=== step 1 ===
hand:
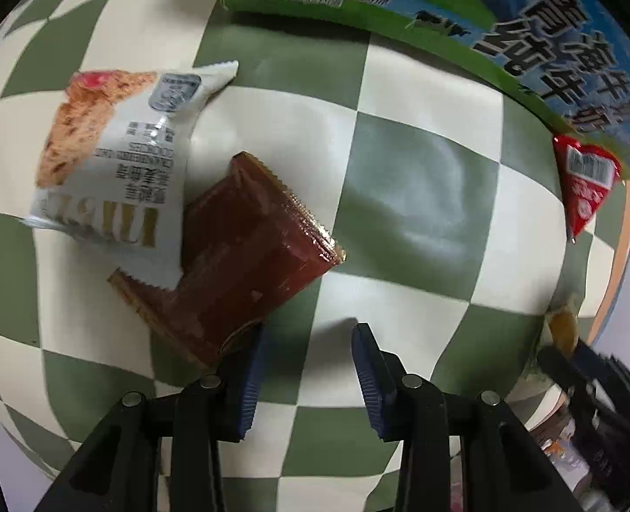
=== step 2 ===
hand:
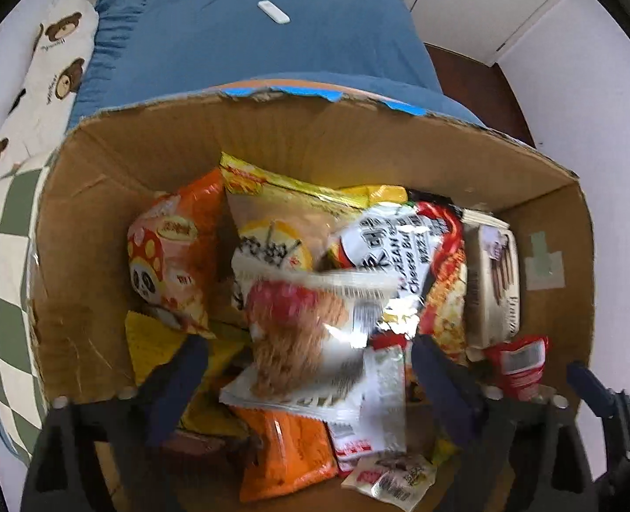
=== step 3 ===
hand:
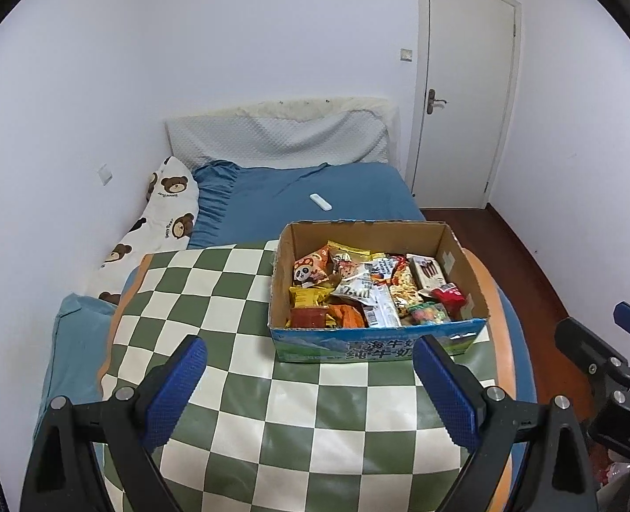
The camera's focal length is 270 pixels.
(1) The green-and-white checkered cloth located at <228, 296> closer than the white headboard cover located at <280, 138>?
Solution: Yes.
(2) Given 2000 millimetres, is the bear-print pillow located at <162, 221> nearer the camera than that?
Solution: Yes.
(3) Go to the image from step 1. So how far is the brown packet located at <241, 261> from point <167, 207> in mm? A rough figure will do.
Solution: Around 34 millimetres.
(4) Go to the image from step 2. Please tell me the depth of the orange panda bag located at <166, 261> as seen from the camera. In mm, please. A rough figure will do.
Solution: Around 127 millimetres.
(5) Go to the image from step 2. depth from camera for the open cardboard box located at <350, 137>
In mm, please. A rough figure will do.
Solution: Around 125 millimetres.
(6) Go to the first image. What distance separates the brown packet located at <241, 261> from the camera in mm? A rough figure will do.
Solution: Around 90 millimetres.
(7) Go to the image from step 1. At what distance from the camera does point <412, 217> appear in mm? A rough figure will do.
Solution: Around 100 millimetres.
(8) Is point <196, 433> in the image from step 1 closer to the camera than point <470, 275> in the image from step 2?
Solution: Yes.
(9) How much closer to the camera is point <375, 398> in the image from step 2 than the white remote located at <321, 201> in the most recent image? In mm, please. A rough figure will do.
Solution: 1260 millimetres.
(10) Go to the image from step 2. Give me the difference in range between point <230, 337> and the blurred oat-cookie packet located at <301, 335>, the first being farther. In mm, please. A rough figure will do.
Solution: Around 34 millimetres.
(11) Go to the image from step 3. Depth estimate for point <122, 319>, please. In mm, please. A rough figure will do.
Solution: Around 490 millimetres.
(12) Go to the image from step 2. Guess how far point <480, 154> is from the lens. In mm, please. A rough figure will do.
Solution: Around 130 millimetres.
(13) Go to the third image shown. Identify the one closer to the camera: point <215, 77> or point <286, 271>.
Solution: Point <286, 271>.
